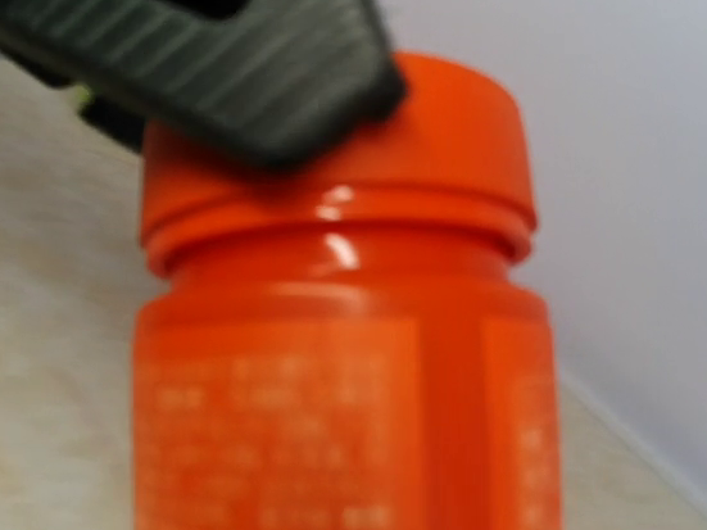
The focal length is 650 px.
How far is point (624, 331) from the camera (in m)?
0.59
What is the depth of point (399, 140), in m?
0.06
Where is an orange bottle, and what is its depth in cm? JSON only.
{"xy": [347, 401], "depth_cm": 5.6}
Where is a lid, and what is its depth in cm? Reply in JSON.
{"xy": [453, 146], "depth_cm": 6.4}
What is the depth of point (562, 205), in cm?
61.3
